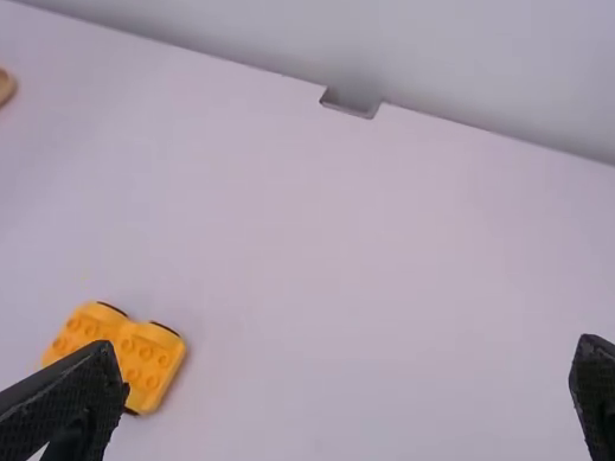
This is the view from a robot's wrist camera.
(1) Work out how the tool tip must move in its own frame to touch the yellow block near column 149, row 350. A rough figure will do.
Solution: It's 14 centimetres to the left, 17 centimetres down and 18 centimetres forward in the gripper's frame.
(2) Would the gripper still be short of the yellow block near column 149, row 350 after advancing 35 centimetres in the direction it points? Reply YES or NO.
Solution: NO
